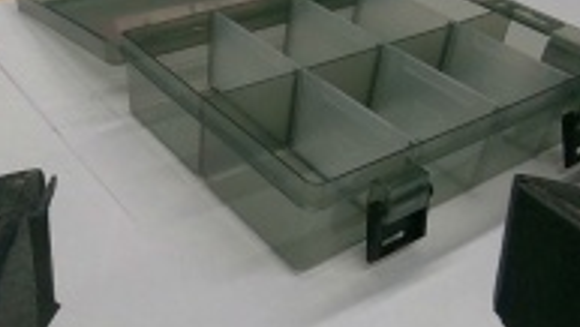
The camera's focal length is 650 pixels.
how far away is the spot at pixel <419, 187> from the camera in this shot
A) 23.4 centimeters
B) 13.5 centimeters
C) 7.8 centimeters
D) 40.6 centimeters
A
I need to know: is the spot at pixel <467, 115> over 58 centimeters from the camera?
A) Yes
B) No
B
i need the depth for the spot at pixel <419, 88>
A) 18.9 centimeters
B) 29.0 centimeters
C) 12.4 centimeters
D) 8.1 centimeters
B
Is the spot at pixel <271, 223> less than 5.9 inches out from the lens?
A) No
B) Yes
A
